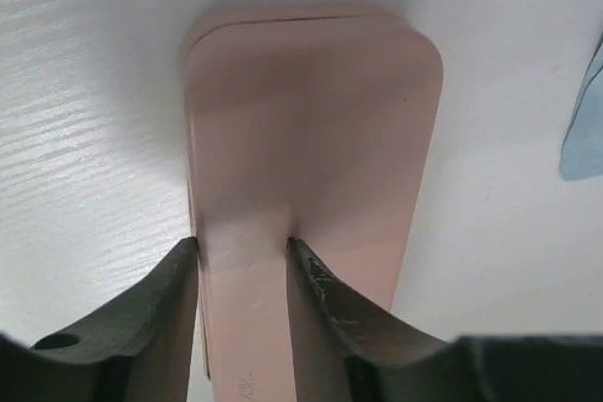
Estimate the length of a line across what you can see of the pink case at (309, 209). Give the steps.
Real size ~ 7.0 cm
Opposite edges: (192, 215), (414, 204)
Apparent size = sqrt((414 - 192)**2 + (215 - 204)**2) = 222 px
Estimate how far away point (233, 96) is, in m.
0.124
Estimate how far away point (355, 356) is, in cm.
6.5
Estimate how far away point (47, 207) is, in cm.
16.0
